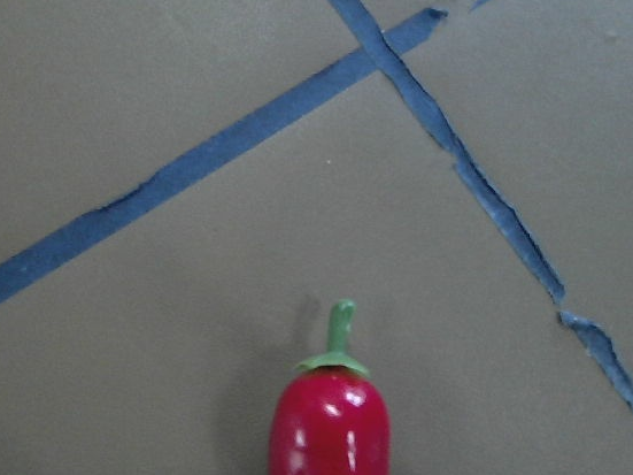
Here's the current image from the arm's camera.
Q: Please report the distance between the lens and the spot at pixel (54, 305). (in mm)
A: 157 mm
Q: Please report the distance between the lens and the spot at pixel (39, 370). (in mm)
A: 153 mm
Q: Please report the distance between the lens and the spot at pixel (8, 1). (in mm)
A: 173 mm
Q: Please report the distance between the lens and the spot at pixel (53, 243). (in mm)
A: 161 mm
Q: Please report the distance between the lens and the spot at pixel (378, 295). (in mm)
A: 171 mm
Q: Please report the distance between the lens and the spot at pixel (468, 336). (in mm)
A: 172 mm
